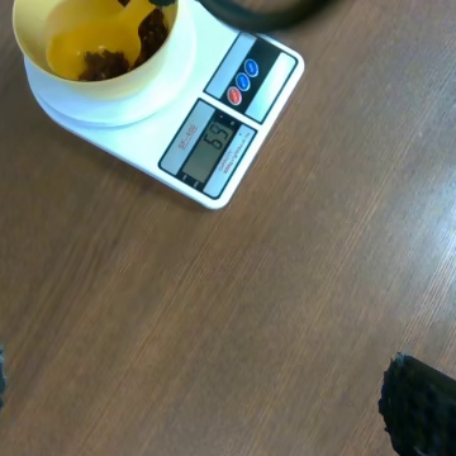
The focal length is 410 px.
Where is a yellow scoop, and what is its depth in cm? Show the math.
Location: (107, 33)
Edges: (50, 39), (138, 39)
Size in the image = 138 - 50 = 88 px
True size: about 6.8 cm
Distance from the camera = focal length * true size / size in the image = 410 * 6.8 / 88 = 31.7 cm
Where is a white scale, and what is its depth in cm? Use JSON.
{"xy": [186, 131], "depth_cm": 33.1}
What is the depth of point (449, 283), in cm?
31.6
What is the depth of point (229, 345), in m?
0.316
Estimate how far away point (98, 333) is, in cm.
32.4
